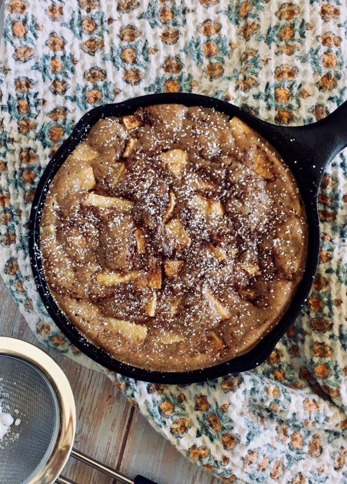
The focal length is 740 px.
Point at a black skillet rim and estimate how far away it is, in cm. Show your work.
Position in the image: (99, 351)
Opposite edges: (84, 115), (234, 371)
Size in the image = √((234 - 84)² + (371 - 115)²) = 297 px
True size ≈ 21.1 cm
Depth = focal length · true size / size in the image = 740 · 21.1 / 297 = 52.6 cm
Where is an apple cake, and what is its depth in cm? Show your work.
Position in the image: (174, 237)
Opposite edges: (109, 117), (236, 356)
Size in the image = √((236 - 109)² + (356 - 117)²) = 271 px
True size ≈ 19.1 cm
Depth = focal length · true size / size in the image = 740 · 19.1 / 271 = 52.2 cm
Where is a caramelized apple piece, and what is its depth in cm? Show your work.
Position in the image: (109, 202)
Opposite edges: (86, 198), (133, 206)
Size in the image = √((133 - 86)² + (206 - 198)²) = 48 px
True size ≈ 3.3 cm
Depth = focal length · true size / size in the image = 740 · 3.3 / 48 = 50.9 cm
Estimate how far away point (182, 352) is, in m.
0.528
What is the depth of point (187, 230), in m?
0.521
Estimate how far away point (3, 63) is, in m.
0.604
